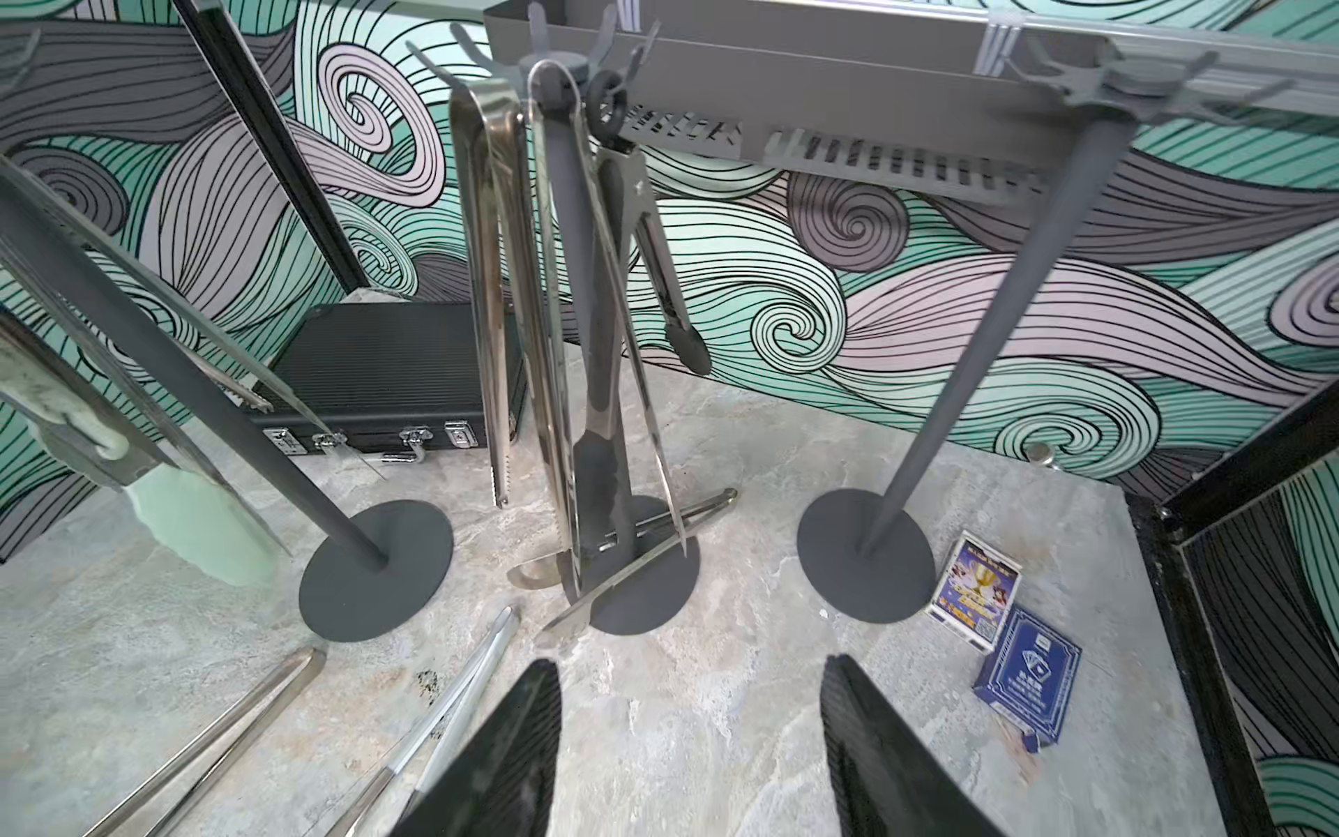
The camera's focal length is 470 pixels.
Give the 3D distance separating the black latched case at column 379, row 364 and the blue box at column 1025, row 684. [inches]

29.4 in.

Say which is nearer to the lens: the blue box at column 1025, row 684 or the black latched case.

The blue box.

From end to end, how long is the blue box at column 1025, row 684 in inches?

3.7 in.

